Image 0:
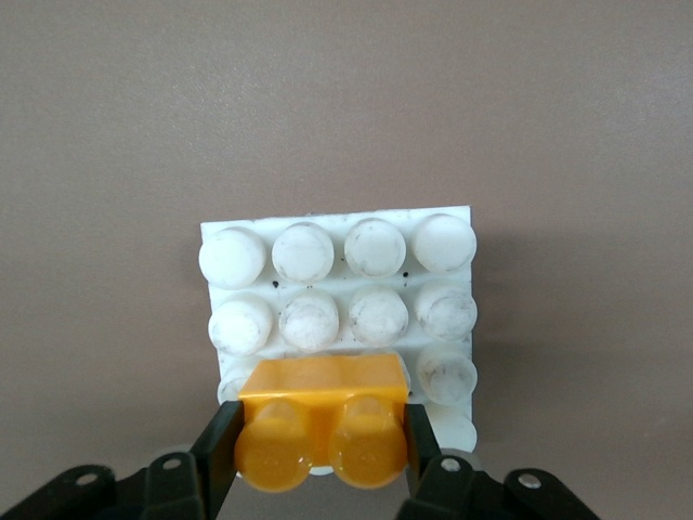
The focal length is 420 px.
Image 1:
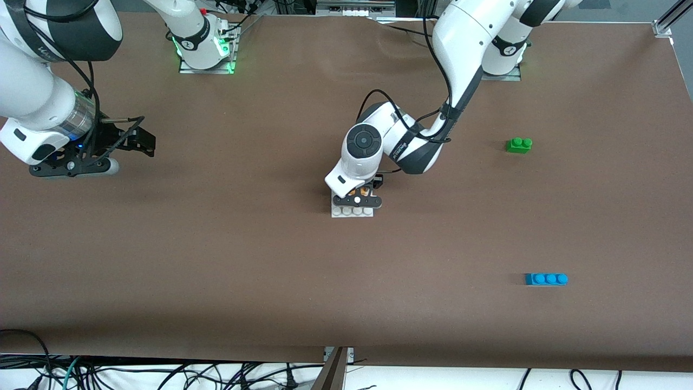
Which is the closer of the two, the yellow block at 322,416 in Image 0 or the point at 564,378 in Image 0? The yellow block at 322,416 in Image 0
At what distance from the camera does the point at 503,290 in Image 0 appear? 8.4 inches
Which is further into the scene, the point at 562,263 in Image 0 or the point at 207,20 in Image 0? The point at 562,263 in Image 0
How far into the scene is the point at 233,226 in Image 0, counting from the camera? 7.8 inches
